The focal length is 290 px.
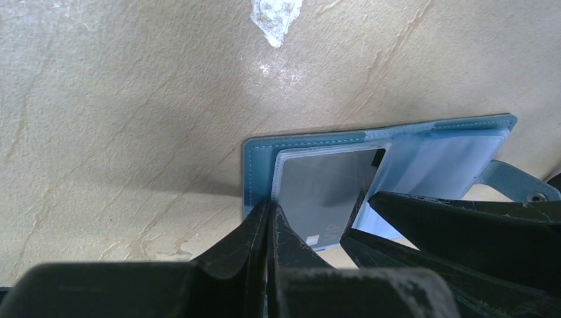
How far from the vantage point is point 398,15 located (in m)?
0.104

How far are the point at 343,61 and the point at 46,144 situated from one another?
0.114 metres

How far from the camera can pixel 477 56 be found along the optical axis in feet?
0.420

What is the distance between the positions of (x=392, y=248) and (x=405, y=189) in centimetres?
5.5

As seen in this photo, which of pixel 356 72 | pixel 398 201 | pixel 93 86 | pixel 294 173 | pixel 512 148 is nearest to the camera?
pixel 93 86

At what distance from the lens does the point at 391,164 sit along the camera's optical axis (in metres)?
0.158

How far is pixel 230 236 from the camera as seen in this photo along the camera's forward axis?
9.6 cm

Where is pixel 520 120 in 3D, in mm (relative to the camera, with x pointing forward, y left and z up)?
(172, -145, 25)

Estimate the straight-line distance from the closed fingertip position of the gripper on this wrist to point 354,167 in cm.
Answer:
5.0

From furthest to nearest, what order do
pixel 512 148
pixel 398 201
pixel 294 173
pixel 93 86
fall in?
pixel 512 148 > pixel 398 201 > pixel 294 173 > pixel 93 86

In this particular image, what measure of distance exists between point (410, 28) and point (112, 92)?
112 millimetres

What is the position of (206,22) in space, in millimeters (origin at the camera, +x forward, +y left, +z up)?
(89, 25, 44)

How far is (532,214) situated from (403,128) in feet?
0.235

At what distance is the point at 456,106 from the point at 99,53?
0.520 ft

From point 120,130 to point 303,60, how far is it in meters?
0.073

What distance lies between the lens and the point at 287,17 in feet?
0.310

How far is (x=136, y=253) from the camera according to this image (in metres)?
0.159

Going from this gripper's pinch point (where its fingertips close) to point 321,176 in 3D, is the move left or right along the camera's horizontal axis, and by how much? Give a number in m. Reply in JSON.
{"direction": "right", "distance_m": 0.027}

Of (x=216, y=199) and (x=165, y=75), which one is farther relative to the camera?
(x=216, y=199)

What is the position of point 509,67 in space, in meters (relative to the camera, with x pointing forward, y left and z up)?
(0.138, -0.110, 0.046)

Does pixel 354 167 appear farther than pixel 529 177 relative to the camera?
No

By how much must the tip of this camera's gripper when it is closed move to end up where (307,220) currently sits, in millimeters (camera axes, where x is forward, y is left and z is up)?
(20, -21, -10)

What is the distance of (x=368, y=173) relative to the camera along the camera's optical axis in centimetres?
15.8

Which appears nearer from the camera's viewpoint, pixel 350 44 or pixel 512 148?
pixel 350 44

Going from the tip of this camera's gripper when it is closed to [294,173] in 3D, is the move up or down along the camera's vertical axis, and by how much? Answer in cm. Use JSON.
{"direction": "up", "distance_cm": 1.8}

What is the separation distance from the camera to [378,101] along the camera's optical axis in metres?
0.130

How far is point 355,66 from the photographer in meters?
0.114
